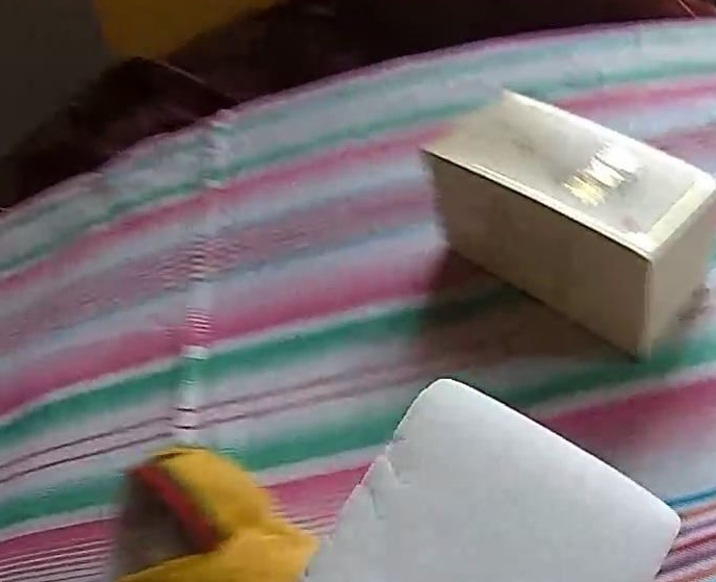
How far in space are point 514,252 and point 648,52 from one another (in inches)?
7.86

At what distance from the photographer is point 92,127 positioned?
59.5cm

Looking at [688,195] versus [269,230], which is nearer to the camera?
[688,195]

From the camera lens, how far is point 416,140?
0.312 meters

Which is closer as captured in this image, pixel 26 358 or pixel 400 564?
pixel 400 564

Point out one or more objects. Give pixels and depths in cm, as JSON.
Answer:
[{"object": "cream box", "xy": [571, 223], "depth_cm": 18.6}, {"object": "yellow sock", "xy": [212, 540], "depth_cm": 15.3}]

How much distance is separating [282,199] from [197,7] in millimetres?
631

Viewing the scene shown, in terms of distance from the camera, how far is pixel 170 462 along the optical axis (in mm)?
164

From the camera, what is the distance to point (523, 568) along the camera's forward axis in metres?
0.097

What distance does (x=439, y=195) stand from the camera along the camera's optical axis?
0.237 metres

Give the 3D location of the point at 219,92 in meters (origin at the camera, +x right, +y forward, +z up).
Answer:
(-0.136, 0.597, 0.199)

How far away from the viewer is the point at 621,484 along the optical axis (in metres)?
0.102

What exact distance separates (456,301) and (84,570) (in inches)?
6.66

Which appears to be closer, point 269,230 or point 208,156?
point 269,230

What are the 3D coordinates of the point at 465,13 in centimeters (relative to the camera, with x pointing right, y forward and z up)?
(7.4, 44.9, 21.5)

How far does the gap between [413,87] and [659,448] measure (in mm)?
245

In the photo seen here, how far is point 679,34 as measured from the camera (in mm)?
337

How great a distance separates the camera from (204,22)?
813 mm
